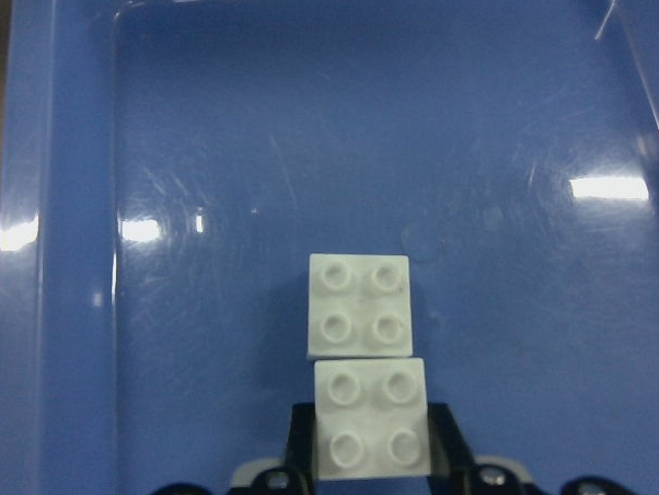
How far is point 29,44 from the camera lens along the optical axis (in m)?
0.168

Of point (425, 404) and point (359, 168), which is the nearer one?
point (425, 404)

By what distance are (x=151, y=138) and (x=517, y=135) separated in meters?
0.142

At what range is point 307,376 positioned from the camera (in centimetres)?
17.0

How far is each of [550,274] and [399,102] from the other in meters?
0.088

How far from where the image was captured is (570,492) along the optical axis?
0.342 ft

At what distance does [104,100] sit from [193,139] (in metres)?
0.037

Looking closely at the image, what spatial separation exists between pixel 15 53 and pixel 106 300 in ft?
0.281

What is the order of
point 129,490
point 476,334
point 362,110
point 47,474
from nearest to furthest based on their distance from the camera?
point 47,474 → point 129,490 → point 476,334 → point 362,110

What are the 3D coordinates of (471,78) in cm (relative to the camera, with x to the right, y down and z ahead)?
(5.8, -7.0, 21.0)

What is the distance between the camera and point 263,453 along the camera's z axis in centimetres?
16.2

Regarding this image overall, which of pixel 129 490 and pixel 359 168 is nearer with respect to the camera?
pixel 129 490

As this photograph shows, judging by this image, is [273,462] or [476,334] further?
[476,334]

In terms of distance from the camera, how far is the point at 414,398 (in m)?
0.146

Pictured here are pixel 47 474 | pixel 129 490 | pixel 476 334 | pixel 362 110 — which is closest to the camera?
pixel 47 474

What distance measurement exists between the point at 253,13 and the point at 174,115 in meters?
0.057

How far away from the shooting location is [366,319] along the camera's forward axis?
0.156m

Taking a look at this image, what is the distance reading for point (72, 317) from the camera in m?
0.154

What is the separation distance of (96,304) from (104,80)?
0.289 ft

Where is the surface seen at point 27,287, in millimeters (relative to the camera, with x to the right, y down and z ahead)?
(-85, 11, 143)

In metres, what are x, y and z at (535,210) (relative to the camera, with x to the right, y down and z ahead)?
(0.078, -0.014, 0.193)

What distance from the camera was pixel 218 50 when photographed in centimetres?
20.6

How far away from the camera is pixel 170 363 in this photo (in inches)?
6.62
